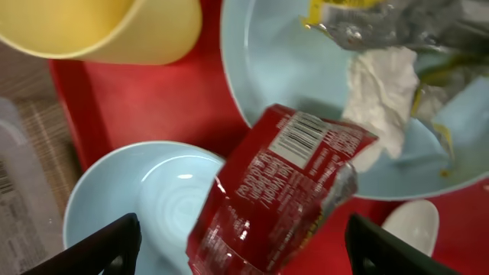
nearest to gripper (the light blue bowl near [145, 199] | the red wrapper near [283, 190]): The red wrapper
lateral correction for the light blue plate near [275, 62]: Right 2.0 cm
Tool tip up/down in camera frame to the light blue plate near [275, 62]: Up
TCP approach distance the light blue plate near [275, 62]: 8.8 cm
Aim at the white tissue near [382, 84] image vertical direction: Up
required lateral move for the white tissue near [382, 84]: Right
